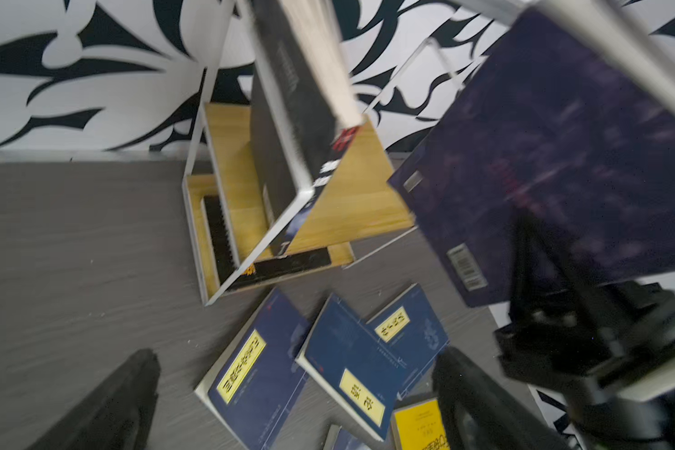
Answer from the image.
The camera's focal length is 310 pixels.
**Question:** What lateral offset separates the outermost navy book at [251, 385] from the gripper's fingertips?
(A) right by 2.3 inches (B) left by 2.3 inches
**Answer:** B

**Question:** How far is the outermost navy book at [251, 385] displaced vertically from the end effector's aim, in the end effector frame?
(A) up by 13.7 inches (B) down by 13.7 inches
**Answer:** B

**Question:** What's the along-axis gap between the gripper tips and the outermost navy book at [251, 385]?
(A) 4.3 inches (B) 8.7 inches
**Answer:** B

